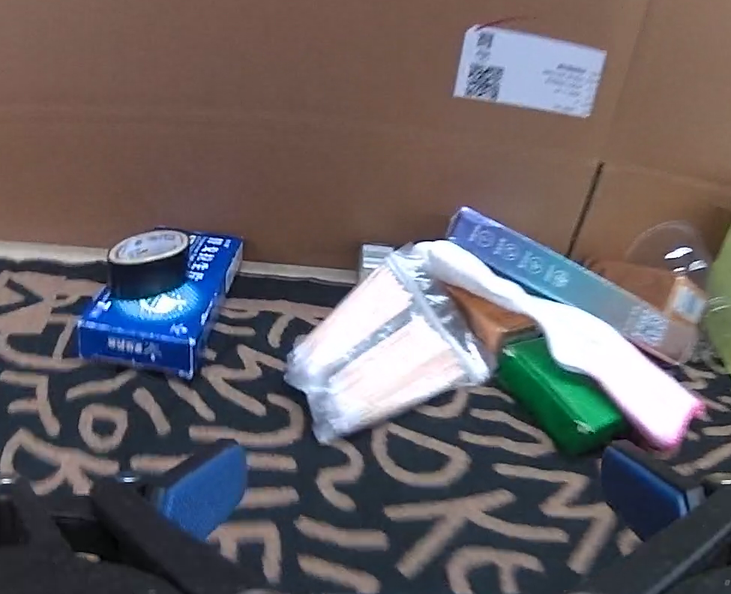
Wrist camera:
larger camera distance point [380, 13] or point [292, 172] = Point [292, 172].
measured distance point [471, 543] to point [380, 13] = 241 mm.
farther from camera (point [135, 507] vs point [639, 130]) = Point [639, 130].
